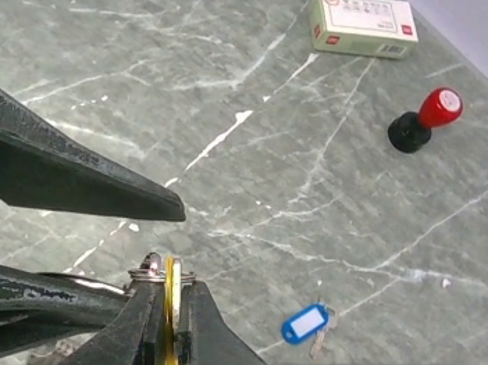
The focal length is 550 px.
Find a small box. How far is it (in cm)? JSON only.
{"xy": [351, 22], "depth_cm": 57.7}
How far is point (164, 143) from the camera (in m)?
0.509
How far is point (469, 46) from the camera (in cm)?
66.7
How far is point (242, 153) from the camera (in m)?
0.529
